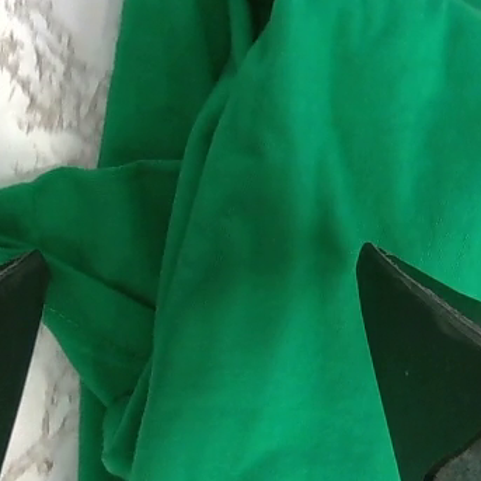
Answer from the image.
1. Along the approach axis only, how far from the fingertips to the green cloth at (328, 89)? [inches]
The green cloth at (328, 89) is 1.2 inches ahead.
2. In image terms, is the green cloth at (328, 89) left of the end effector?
No
